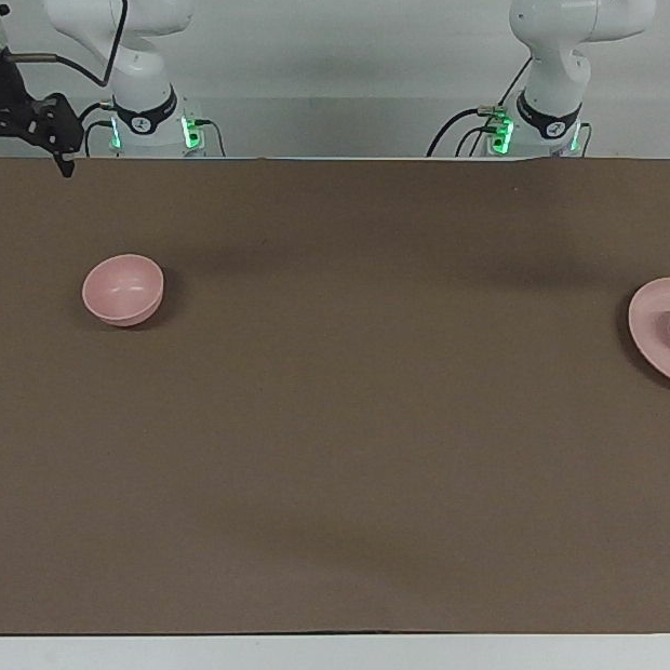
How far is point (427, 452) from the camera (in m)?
0.908
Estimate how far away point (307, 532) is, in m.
0.838
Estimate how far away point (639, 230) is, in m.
1.140
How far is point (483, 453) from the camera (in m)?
0.909
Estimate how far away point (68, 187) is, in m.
1.191
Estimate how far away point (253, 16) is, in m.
1.704
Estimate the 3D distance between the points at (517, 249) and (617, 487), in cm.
41.1
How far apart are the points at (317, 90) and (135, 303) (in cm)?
107.7
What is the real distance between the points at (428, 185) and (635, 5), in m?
0.452
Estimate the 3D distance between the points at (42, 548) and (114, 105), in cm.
83.6
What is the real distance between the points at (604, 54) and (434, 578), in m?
1.546
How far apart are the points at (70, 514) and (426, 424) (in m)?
0.485
